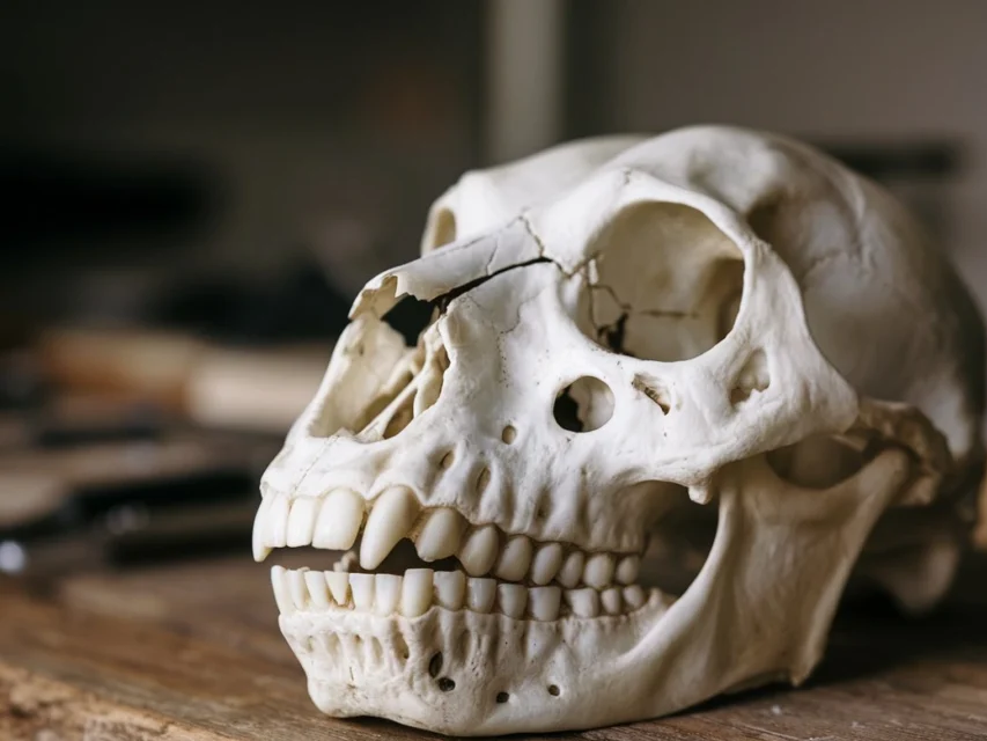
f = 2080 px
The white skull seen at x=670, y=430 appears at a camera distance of 0.458 m.
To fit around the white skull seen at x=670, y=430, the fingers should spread 0.130 m.
